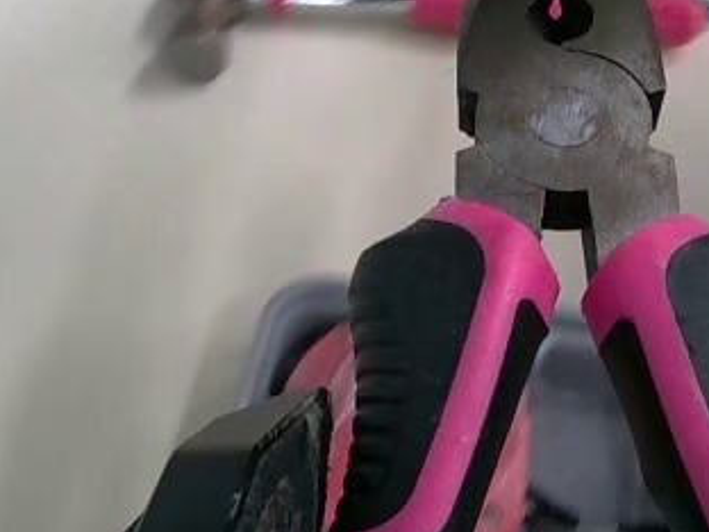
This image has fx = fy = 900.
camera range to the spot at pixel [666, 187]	11.0 centimeters
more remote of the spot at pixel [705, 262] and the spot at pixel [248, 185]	the spot at pixel [248, 185]
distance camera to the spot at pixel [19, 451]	21.9 centimeters
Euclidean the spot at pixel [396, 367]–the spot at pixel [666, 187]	4.4 centimeters
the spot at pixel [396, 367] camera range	9.2 centimeters
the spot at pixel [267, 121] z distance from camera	28.3 centimeters
